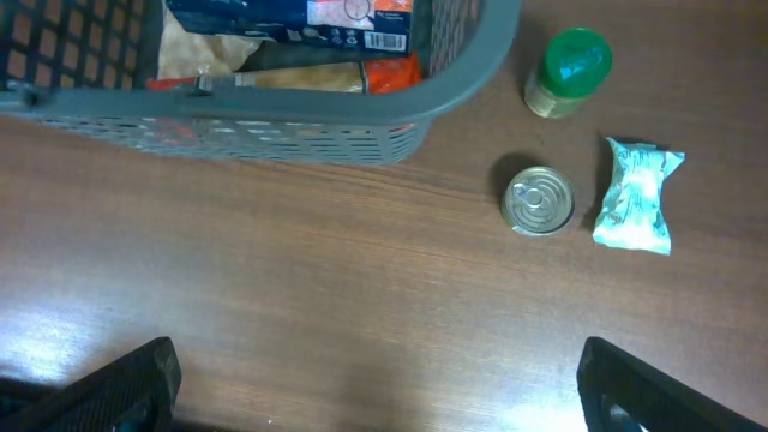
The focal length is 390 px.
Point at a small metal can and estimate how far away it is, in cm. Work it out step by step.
Position in the image: (539, 201)
Opposite edges: (502, 200), (574, 200)
Size in pixels = 574 - 502 = 72 px
Physical size ~ 7.8 cm
Distance = focal length * physical size / size in pixels = 390 * 7.8 / 72 = 42.2 cm
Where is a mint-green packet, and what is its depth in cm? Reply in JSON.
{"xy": [635, 196], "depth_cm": 42.1}
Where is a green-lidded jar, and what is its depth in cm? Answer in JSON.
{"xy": [565, 70], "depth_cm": 39.1}
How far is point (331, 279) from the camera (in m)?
0.47
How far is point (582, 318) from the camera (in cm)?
44.1
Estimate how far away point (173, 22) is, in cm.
47.2
